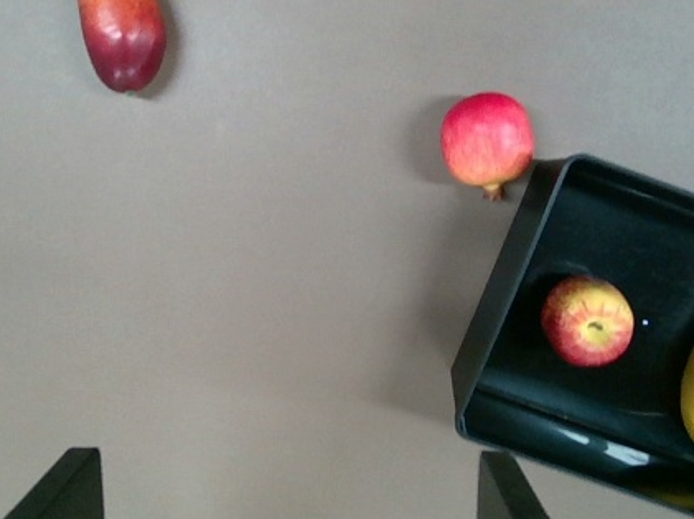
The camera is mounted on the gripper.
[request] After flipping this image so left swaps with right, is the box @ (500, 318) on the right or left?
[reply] left
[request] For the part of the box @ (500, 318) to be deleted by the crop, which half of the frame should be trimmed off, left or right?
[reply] right
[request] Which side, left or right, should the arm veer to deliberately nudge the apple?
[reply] right
